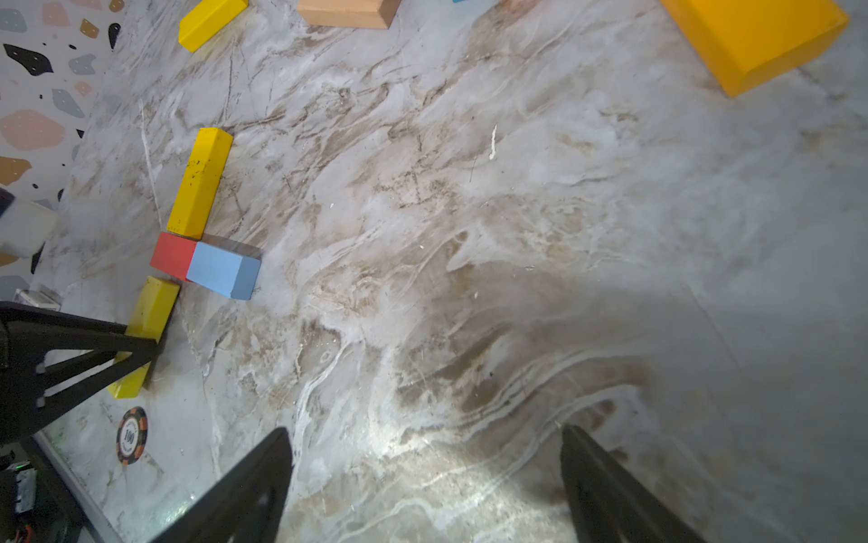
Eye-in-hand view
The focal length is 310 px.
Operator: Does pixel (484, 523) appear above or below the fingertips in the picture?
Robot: Below
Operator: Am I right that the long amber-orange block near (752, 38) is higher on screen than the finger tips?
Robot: Yes
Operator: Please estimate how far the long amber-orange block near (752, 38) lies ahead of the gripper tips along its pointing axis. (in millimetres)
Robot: Around 74mm
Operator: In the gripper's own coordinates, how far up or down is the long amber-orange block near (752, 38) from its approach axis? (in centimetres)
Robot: Up: 10.9cm
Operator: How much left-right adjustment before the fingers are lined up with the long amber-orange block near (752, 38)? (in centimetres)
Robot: Right: 11.8cm
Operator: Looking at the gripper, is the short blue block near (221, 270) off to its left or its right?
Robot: Left
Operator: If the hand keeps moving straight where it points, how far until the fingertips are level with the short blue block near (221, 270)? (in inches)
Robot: Around 5.1in
